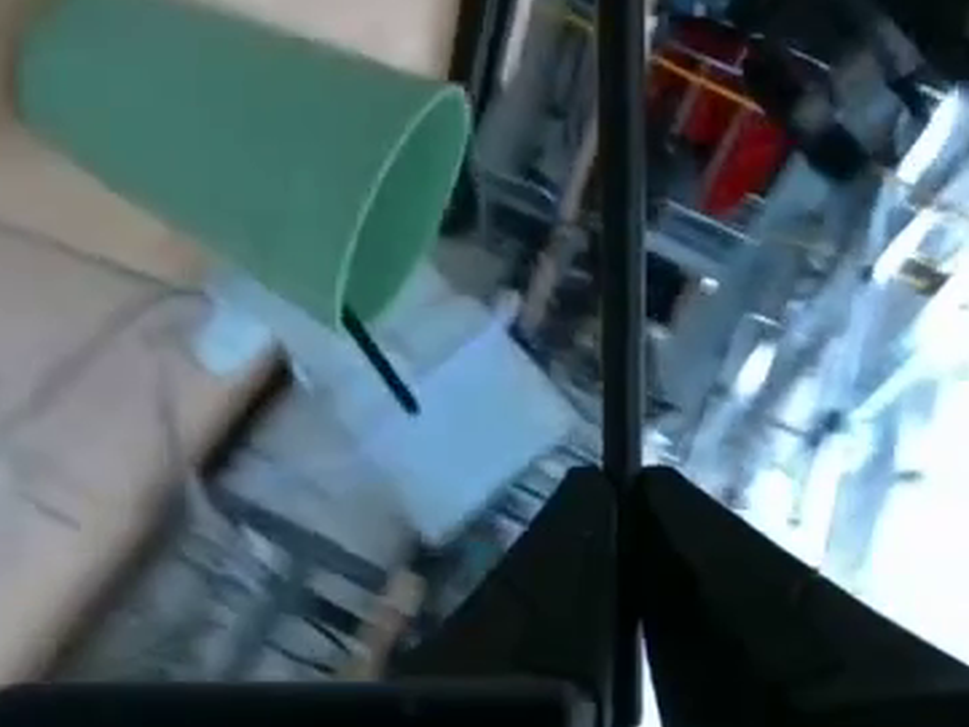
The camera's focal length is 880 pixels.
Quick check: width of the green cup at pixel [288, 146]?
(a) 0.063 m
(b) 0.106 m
(a)

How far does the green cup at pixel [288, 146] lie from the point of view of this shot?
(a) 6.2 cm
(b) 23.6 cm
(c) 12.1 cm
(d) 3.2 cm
(b)

